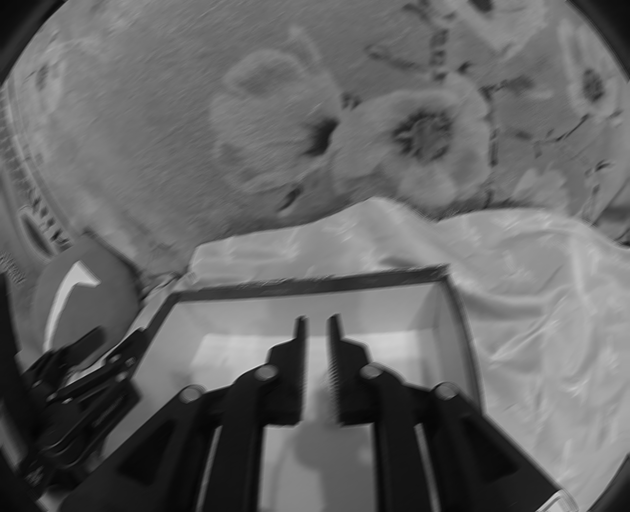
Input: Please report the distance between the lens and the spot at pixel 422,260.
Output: 241 millimeters.
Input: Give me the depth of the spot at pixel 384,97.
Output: 205 millimeters.
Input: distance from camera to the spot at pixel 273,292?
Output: 242 millimeters.
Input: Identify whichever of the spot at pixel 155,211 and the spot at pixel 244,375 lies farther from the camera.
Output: The spot at pixel 155,211.
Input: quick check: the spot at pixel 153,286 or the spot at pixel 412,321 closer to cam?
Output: The spot at pixel 412,321.
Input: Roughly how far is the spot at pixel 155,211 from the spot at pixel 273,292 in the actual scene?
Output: 276 millimeters.
